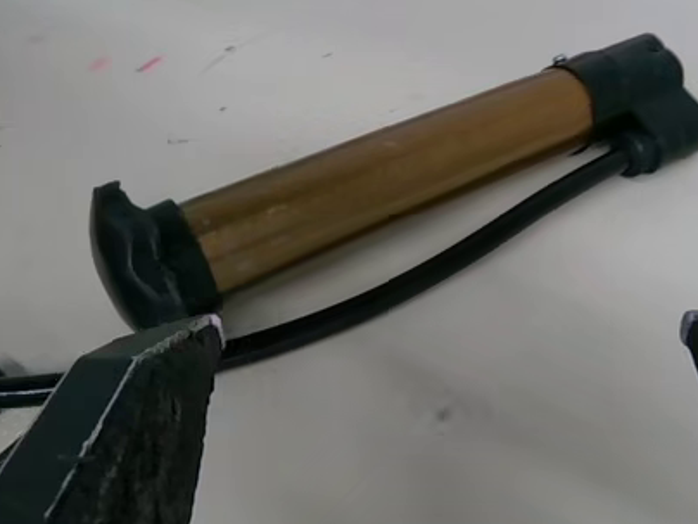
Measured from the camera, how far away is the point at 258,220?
18.5cm

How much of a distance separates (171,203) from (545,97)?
4.71 inches

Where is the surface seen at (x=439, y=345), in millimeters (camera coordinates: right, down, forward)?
(26, 24, 191)

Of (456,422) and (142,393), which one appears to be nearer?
(142,393)

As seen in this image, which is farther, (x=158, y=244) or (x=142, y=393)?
(x=158, y=244)

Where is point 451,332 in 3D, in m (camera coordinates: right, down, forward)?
(0.030, 0.021, 0.194)

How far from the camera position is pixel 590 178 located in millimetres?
216

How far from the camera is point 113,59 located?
29.7cm

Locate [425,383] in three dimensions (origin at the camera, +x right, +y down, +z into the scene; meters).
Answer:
(0.021, 0.033, 0.183)

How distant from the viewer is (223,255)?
7.13 inches

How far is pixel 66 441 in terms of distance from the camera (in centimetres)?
6.3

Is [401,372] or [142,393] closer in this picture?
[142,393]

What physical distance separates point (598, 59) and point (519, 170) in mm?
48

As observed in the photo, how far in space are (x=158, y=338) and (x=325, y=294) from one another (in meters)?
0.124

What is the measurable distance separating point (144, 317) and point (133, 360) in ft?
0.334

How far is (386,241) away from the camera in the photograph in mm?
218

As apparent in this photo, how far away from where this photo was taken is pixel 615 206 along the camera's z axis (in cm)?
22.5

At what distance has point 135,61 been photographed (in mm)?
295

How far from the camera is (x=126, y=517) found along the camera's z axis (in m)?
0.067

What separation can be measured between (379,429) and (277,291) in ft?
0.186

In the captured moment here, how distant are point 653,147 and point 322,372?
133 millimetres
